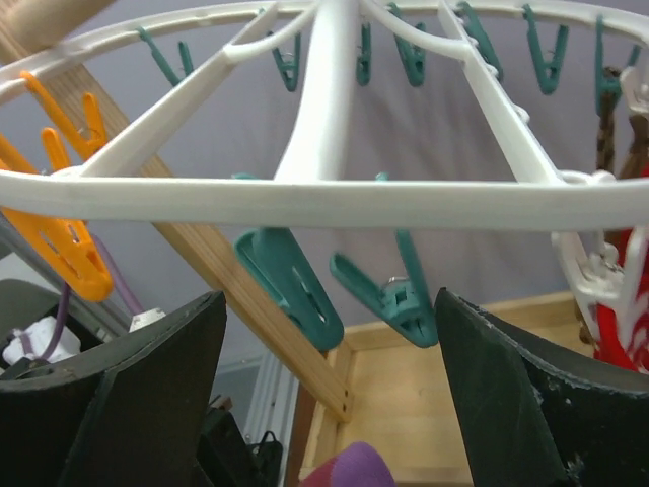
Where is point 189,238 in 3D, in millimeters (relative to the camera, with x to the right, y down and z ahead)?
(-133, -10, 369)

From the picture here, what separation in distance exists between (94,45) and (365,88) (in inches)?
11.22

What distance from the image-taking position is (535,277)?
0.603 meters

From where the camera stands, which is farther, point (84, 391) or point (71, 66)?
point (71, 66)

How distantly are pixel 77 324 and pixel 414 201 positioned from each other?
0.546m

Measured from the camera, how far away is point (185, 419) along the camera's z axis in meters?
0.109

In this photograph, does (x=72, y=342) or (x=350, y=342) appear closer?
(x=72, y=342)

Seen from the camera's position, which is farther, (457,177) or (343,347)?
(343,347)

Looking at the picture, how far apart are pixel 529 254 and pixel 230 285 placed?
16.98 inches

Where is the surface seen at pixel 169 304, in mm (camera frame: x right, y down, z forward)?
(-298, 101, 728)

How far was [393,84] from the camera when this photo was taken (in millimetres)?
463

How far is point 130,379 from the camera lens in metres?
0.080

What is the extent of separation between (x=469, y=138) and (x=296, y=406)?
1.534ft

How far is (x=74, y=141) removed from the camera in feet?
0.922

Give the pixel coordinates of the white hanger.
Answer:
(325,198)

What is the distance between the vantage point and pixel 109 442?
0.072 meters

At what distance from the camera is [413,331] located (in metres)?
0.160

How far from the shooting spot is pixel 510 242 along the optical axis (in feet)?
1.890
